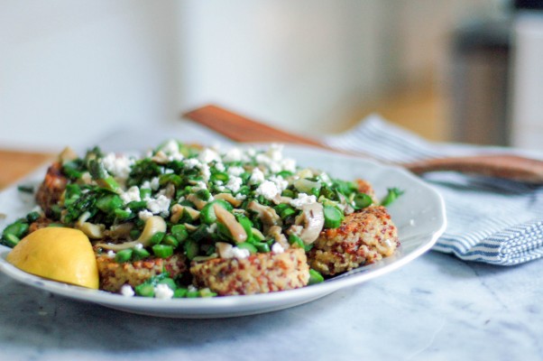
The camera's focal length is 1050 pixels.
What's the distance to the quinoa cake at pixel (x=253, y=273) from the camera position? I'd say 64.1 centimetres.
What's the distance to the lemon wedge from the camera position? I'd say 66.3 centimetres.
What's the distance to the sliced mushroom at pixel (x=143, y=237) from the camera position? I'd say 68.3 centimetres.
how far is the lemon wedge at pixel (x=58, y=256) from the quinoa cake at pixel (x=253, y=273) in real life Somewhere around 12.6 centimetres.
Give me the longest visible dimension of the sliced mushroom at pixel (x=143, y=237). Around 4.5 centimetres long.
